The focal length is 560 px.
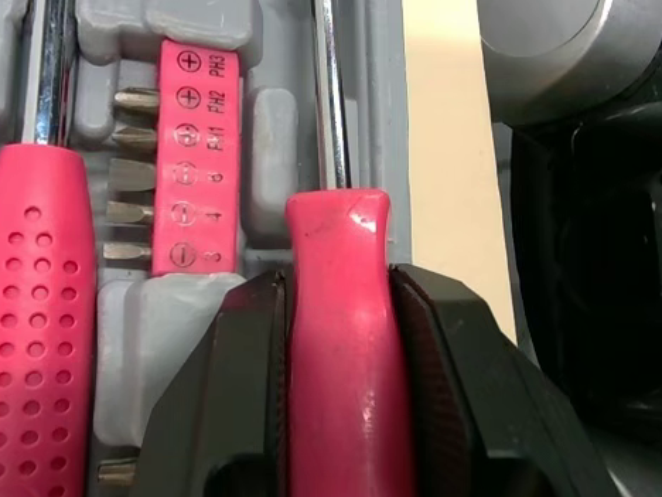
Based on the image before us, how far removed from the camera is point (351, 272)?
8.7 centimetres

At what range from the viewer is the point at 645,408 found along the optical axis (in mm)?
231

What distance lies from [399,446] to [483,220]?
0.083m

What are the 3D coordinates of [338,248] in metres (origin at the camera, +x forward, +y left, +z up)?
(0.089, -0.001, 0.000)

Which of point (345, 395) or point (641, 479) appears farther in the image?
point (641, 479)

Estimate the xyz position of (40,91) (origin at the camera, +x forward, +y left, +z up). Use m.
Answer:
(0.097, 0.053, 0.029)

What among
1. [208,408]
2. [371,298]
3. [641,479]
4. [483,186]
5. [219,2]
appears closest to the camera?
[208,408]

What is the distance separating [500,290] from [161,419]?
0.341 feet

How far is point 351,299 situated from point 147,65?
6.4 centimetres

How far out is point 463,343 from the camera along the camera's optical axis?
2.86 inches

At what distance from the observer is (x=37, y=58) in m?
0.098

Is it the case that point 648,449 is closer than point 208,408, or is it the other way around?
point 208,408

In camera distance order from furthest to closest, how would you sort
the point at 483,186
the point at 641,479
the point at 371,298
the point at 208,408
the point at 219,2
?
1. the point at 641,479
2. the point at 483,186
3. the point at 219,2
4. the point at 371,298
5. the point at 208,408

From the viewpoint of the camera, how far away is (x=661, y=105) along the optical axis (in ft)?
0.714

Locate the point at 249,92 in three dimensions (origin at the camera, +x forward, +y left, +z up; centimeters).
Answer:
(11.5, 1.7, 3.2)

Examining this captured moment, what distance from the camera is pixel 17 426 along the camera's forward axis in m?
0.084

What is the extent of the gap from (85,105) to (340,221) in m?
0.055

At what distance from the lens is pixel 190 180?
0.336ft

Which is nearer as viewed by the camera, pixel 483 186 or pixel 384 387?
pixel 384 387

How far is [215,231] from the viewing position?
10.2cm

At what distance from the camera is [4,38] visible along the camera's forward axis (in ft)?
0.315

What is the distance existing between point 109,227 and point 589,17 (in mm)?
210
